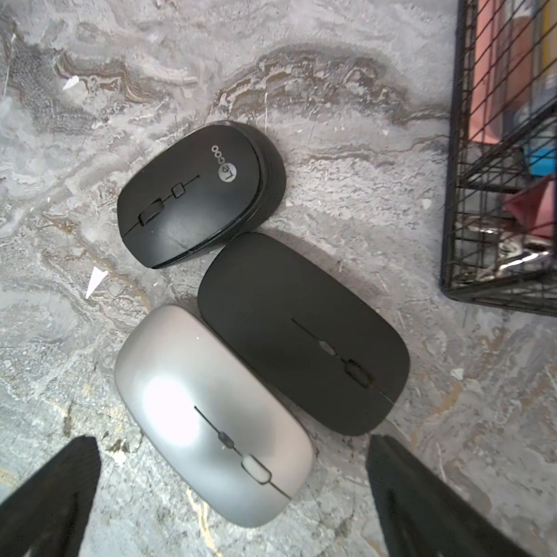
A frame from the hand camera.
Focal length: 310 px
Left or right of the claw is the flat black mouse at [305, 332]? Tell me briefly. Right.
Quick sanity check: is the basket at [531, 301] closer than 20 cm to the end effector tips? Answer yes or no. yes
How far ahead along the tool axis is the silver mouse at [213, 414] from the TCP? Round it. Tell me briefly. About 4 cm along the axis.
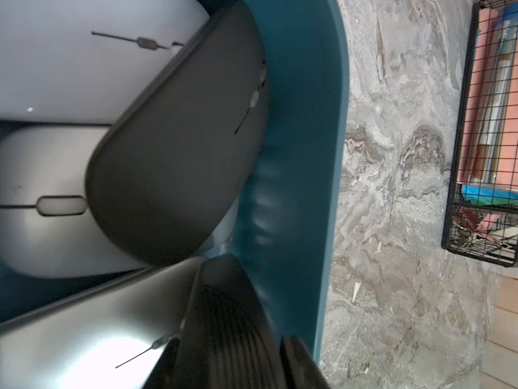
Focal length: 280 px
Left or right of the claw is the dark grey mouse at [178, 147]? Tell me briefly. Left.
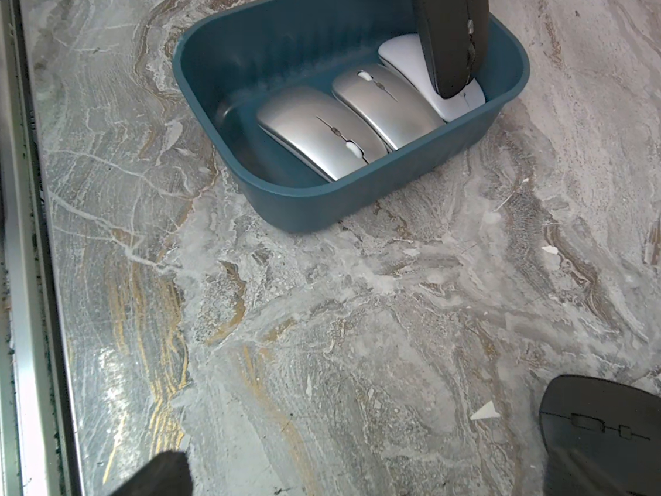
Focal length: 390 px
Left or right of the claw is the box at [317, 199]? Tell me briefly. Left.
